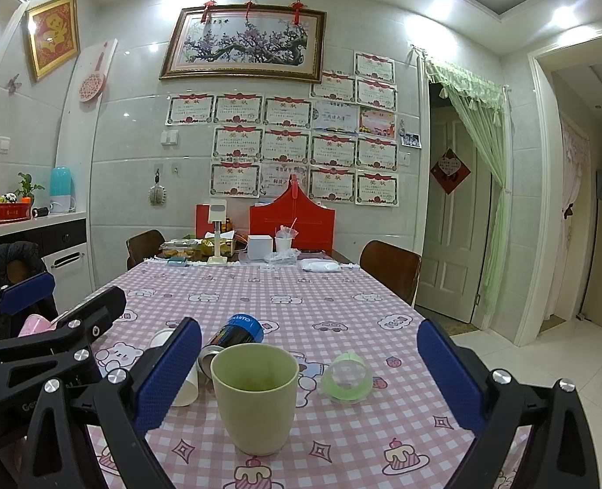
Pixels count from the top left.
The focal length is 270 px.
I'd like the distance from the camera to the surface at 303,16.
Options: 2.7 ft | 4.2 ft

4.2 ft

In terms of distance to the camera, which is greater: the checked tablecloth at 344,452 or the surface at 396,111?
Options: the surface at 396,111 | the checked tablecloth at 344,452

the surface at 396,111

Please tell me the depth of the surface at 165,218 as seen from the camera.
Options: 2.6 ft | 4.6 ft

4.6 ft

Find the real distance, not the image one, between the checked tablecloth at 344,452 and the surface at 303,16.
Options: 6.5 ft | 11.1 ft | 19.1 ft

6.5 ft

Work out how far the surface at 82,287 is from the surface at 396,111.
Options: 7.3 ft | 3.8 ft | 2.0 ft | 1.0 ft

7.3 ft

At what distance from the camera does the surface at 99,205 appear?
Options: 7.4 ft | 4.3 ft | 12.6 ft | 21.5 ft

4.3 ft

